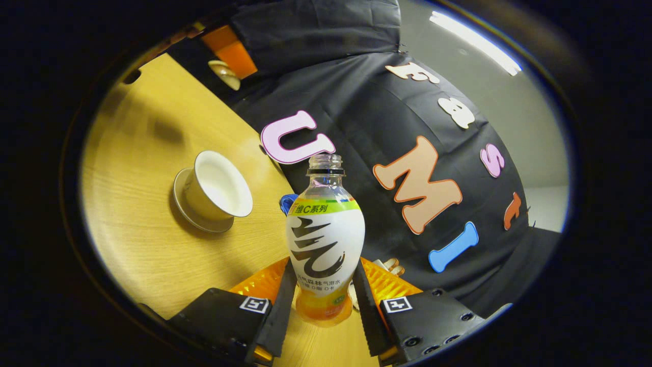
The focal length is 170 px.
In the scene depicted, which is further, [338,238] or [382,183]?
[382,183]

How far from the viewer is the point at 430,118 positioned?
661mm

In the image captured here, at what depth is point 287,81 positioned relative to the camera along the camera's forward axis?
715mm

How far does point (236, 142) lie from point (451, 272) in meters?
1.09

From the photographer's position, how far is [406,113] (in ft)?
2.21

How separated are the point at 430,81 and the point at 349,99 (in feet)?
1.99

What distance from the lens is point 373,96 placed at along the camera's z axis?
70.2 centimetres

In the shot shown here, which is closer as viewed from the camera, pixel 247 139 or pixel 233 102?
pixel 247 139

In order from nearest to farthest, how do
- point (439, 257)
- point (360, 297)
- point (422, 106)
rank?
point (360, 297)
point (439, 257)
point (422, 106)

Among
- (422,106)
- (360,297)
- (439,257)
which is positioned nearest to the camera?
(360,297)

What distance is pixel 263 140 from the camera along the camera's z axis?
0.70 meters

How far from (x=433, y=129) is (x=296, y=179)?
2.453ft

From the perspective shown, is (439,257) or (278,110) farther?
(278,110)

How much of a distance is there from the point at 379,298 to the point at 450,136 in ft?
3.05

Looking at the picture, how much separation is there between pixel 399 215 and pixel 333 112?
0.62 m

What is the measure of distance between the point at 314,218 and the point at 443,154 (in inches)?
32.48

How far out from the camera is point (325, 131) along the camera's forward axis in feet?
2.39

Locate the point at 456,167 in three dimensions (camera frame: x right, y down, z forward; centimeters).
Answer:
(64.0, -11.3, 61.9)

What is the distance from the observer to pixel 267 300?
66mm

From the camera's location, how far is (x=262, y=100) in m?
0.73

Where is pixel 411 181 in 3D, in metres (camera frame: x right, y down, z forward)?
(0.365, -0.028, 0.640)

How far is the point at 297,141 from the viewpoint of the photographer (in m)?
0.74

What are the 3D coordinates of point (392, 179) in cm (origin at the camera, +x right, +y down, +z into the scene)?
(28.4, -3.8, 66.0)
